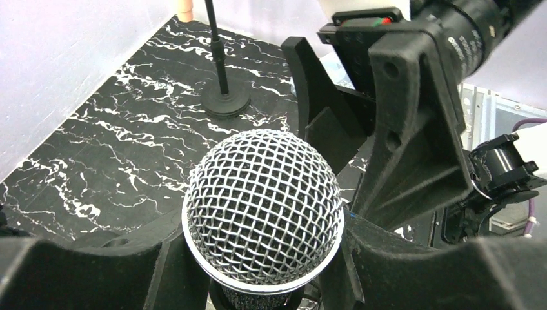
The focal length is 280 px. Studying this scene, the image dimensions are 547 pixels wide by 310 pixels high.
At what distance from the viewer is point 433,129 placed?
0.14 metres

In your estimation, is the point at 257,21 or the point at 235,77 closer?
the point at 235,77

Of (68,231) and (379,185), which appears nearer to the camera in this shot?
(379,185)

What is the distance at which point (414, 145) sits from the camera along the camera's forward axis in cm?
14.4

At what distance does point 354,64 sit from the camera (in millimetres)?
166

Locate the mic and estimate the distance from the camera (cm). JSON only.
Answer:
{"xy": [263, 206], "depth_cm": 7.6}

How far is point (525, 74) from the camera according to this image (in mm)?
563

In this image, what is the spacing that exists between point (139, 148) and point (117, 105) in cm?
13.0

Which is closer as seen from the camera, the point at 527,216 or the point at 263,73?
the point at 527,216

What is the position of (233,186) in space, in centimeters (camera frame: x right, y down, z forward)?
(-1.0, 0.8, 7.8)

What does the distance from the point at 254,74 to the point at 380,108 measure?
555mm

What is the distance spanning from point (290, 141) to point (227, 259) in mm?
39

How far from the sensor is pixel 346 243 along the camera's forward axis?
0.243ft

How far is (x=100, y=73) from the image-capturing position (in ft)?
2.03

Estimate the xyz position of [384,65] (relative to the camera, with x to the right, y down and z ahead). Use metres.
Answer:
(0.049, -0.039, 0.116)

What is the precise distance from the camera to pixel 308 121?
0.622ft

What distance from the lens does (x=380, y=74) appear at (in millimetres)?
121

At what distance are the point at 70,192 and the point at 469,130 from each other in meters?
0.79
